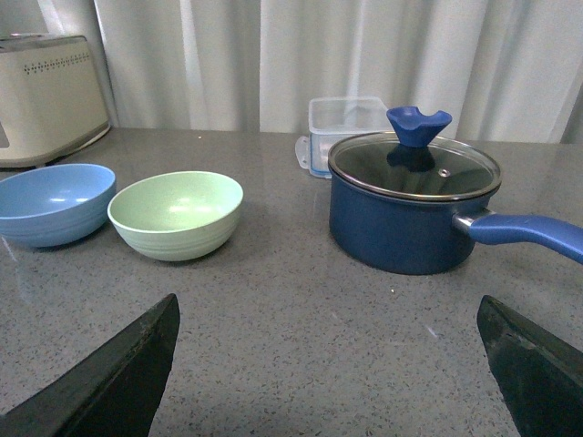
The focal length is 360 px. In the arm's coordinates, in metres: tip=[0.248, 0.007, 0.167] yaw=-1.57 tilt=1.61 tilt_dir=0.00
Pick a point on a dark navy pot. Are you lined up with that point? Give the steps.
Dark navy pot: pixel (412, 204)
Where the gripper would land if it went straight down: below the image
Error right in the image: about 0.090 m
Error up in the image: about 0.197 m
Image right, in the arm's axes = (cos(yaw), sin(yaw)) = (cos(-1.57), sin(-1.57)) = (0.001, -1.000)
Image up, in the arm's axes = (-sin(yaw), cos(yaw)) = (1.000, 0.001)
Move = error right * image right + error up * image up = 0.090 * (0.001, -1.000) + 0.197 * (1.000, 0.001) = (0.197, -0.090) m
Target = tip + move = (0.248, 0.007) + (0.197, -0.090) = (0.445, -0.083) m
Length of the move = sqrt(0.197^2 + (-0.090)^2) = 0.217 m
Lined up (within 0.02 m)? 0.217 >= 0.02, so no
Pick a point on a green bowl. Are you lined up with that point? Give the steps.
Green bowl: pixel (176, 215)
Where the gripper would land if it went straight down: below the image
Error right in the image: about -0.147 m
Error up in the image: about 0.299 m
Image right, in the arm's axes = (cos(yaw), sin(yaw)) = (cos(-1.57), sin(-1.57)) = (0.001, -1.000)
Image up, in the arm's axes = (-sin(yaw), cos(yaw)) = (1.000, 0.001)
Move = error right * image right + error up * image up = -0.147 * (0.001, -1.000) + 0.299 * (1.000, 0.001) = (0.299, 0.147) m
Target = tip + move = (0.248, 0.007) + (0.299, 0.147) = (0.547, 0.154) m
Length of the move = sqrt(0.299^2 + 0.147^2) = 0.333 m
Lined up (within 0.02 m)? 0.333 >= 0.02, so no
